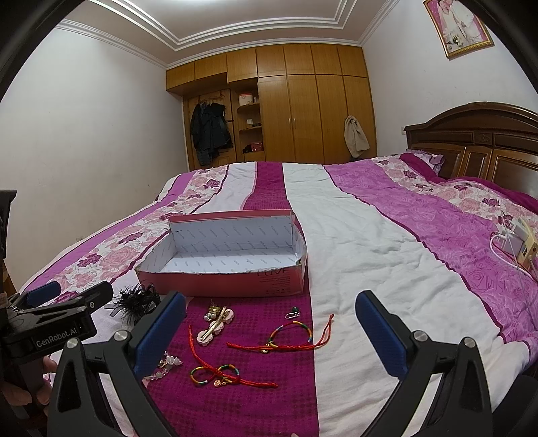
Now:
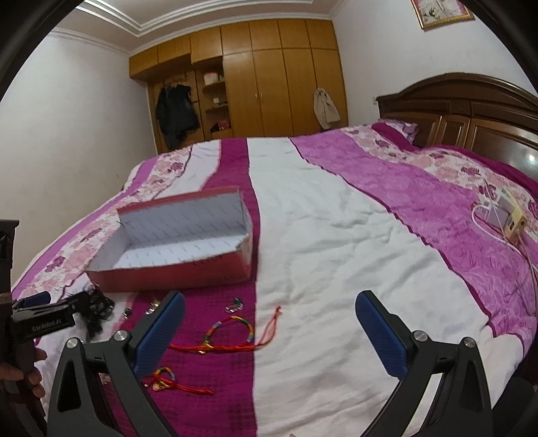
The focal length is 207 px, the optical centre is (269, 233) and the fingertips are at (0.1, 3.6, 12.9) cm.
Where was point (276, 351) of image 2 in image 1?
[332, 350]
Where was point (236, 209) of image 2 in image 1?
[286, 230]
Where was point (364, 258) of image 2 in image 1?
[399, 279]
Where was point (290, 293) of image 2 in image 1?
[340, 305]
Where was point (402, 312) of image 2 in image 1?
[430, 323]
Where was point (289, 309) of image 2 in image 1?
[339, 318]
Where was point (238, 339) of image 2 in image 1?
[298, 340]
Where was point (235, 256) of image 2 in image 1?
[295, 271]
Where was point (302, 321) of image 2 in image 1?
[352, 328]
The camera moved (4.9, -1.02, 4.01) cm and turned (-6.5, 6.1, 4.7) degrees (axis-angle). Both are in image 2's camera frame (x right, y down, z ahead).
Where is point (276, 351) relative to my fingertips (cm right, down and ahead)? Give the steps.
In image 1: (332, 350)
Lens distortion: too large to triangulate
Depth by eye: about 16.6 cm
Right of the camera: about 0.7 cm
Down from the camera: about 10.7 cm
From the fingertips = (right, down, depth) - fingertips = (0.7, 10.7, 16.6) - (0.1, 3.6, 12.9) = (0.6, 7.1, 3.7) cm
If I closed now, would that point be between the fingertips? no
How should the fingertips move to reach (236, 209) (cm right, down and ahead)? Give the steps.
In image 1: (286, 230)
Lens distortion: small
Without the rotation = (286, 230) rotated by (6.5, -6.1, -4.7) degrees = (263, 206)
Parallax in x = 263 - 236 = 27 px
Pixels from centre = 263 - 269 = -6 px
Depth = (focal length * move right - pixels from centre * move ahead) / parallax = (207 * 4.9 - (-6) * 4.01) / 27 = (1014.3 - (-24.06)) / 27 = 1038.36 / 27 = 38.5 cm
Right of the camera = (x - centre x) * depth / focal length = (236 - 269) * 38.5 / 207 = -6.1 cm
Down from the camera = (y - centre y) * depth / focal length = (209 - 233) * 38.5 / 207 = -4.5 cm
From the fingertips = (right, down, depth) - fingertips = (-6.1, -4.5, 38.5) - (0.1, 3.6, 12.9) = (-6.2, -8.1, 25.6) cm
If I closed now, would that point be between the fingertips? no
